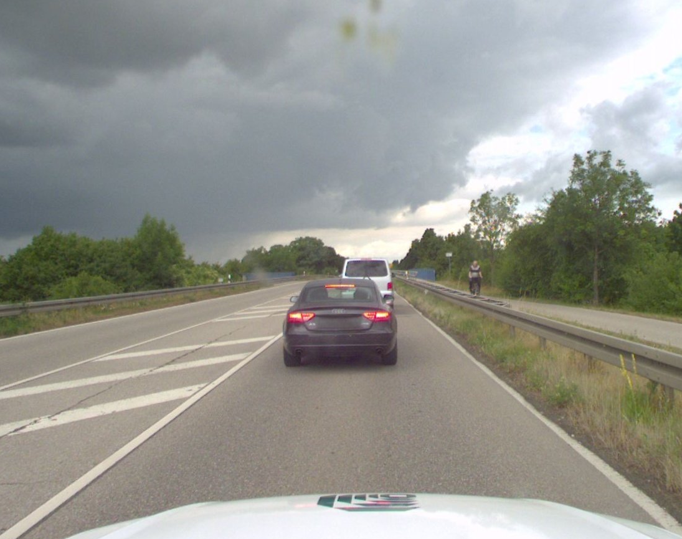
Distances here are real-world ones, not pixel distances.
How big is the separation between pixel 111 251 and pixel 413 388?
32229mm

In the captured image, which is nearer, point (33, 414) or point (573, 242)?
point (33, 414)

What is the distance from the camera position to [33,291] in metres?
33.9

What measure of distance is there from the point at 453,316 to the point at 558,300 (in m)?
12.1

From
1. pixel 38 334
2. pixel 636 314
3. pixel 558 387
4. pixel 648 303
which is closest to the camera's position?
pixel 558 387

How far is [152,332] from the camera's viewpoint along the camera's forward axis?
51.8ft

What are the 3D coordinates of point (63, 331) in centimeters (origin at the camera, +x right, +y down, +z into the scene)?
(-750, 166, 1669)

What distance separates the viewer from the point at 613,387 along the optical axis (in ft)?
20.2

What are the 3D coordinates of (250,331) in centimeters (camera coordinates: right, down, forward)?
(-225, 155, 1544)

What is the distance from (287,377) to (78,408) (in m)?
2.82

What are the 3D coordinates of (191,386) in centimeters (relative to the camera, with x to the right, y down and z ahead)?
(-197, 154, 815)

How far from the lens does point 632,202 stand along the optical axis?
22944 millimetres

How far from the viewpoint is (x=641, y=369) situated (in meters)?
5.68

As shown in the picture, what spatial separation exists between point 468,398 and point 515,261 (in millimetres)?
27842

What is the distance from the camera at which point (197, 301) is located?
31227mm

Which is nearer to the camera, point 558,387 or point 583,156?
point 558,387

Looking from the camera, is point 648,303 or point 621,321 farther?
point 648,303

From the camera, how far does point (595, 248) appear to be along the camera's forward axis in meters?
25.0

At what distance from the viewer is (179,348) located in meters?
12.2

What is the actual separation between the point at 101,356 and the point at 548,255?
70.9 ft

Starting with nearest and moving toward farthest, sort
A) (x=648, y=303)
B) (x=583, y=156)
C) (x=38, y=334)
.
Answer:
(x=38, y=334), (x=648, y=303), (x=583, y=156)

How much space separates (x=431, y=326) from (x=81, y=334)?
9047mm

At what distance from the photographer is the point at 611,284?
2426 centimetres
